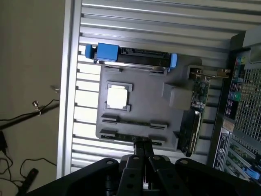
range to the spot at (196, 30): 33 cm
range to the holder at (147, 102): 36 cm
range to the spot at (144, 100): 36 cm
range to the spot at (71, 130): 39 cm
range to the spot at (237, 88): 31 cm
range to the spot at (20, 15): 117 cm
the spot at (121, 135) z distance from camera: 37 cm
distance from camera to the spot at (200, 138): 37 cm
